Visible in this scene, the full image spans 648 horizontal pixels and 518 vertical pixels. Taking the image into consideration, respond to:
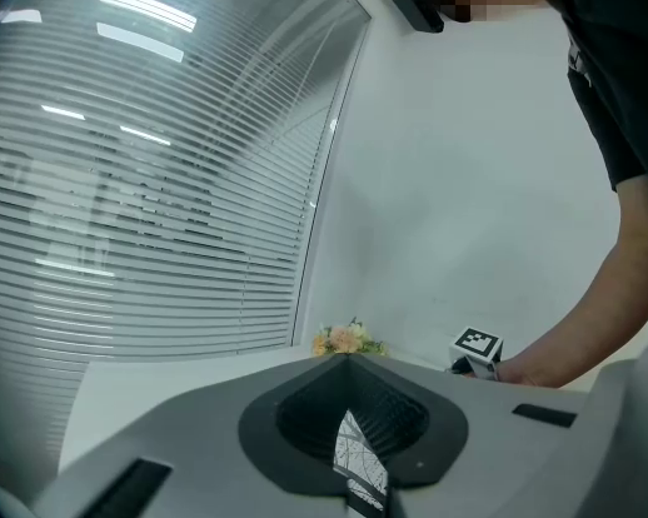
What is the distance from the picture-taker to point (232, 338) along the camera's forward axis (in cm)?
44.3

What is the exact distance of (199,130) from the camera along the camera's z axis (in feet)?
1.134

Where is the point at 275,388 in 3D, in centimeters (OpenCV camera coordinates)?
(-2.1, 5.3, 6.9)

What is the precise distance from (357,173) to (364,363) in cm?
67.2

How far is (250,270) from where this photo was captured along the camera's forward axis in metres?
0.475

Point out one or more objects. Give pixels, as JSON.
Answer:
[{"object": "drawing", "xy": [360, 464]}]

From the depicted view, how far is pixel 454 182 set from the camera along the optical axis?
0.480 meters

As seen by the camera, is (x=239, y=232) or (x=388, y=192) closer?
(x=239, y=232)

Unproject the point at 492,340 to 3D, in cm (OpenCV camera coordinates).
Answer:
(22.3, 11.3, 18.2)

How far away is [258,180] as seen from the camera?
464 mm

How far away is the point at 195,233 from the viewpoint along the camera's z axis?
0.382 m

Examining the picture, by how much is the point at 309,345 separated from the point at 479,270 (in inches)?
21.83

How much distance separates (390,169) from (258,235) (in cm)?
48.9

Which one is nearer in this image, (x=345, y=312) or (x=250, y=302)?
(x=250, y=302)

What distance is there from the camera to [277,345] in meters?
0.516

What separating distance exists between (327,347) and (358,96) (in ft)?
3.060

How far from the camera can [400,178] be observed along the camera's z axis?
0.576m

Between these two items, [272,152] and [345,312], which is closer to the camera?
[272,152]
